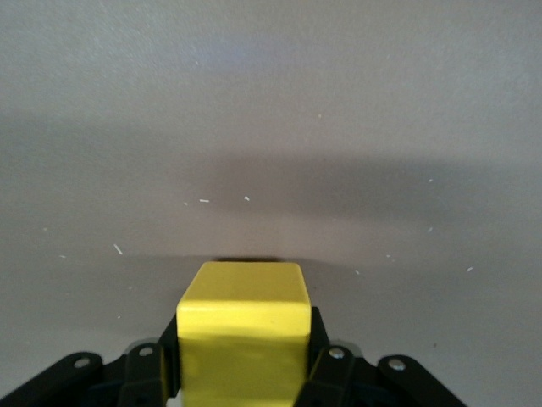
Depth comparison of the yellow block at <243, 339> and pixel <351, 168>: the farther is pixel <351, 168>.
